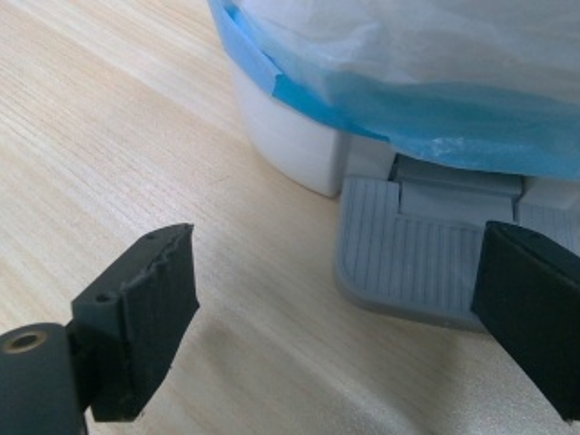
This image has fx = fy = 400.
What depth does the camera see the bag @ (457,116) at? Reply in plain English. 9 cm.
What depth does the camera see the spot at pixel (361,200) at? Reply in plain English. 12 cm.
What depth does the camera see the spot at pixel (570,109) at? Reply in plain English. 8 cm.
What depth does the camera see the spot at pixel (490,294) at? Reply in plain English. 8 cm.
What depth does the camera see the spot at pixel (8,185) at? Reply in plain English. 13 cm.
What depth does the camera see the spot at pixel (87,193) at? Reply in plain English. 13 cm.
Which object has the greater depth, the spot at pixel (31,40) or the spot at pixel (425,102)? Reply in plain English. The spot at pixel (31,40) is further away.
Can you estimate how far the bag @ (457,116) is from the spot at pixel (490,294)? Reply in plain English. Estimated: 4 cm.
